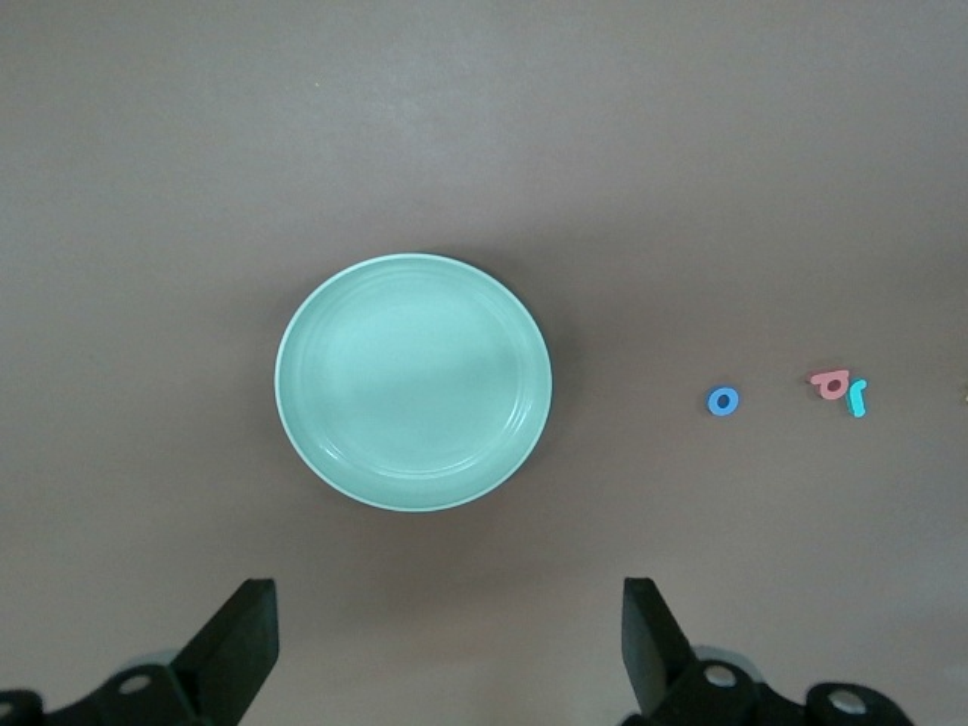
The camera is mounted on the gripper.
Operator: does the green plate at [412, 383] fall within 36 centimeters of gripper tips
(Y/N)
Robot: Y.
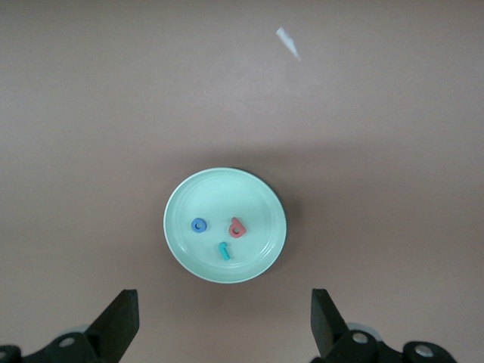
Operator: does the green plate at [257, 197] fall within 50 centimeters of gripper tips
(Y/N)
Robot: Y.
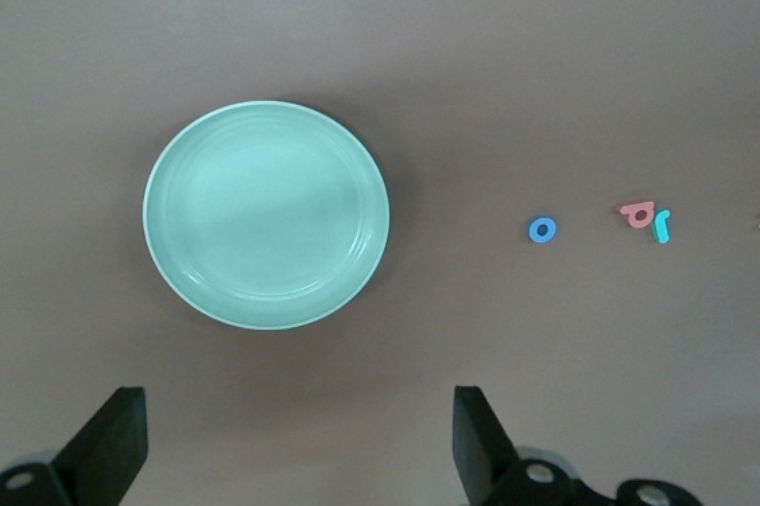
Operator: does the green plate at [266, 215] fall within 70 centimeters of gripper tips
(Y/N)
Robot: Y.
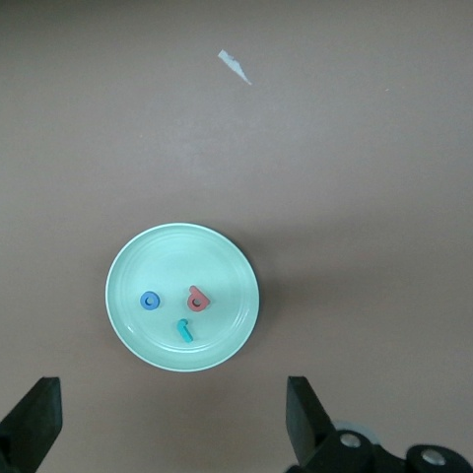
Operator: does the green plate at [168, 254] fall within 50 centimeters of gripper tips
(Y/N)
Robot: Y.
